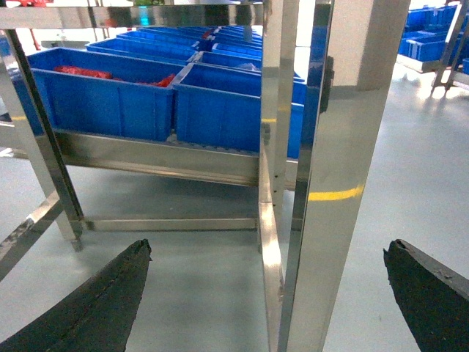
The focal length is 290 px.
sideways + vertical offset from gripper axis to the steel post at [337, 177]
5.1 centimeters right, 2.0 centimeters down

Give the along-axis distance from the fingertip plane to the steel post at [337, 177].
8.6 centimeters

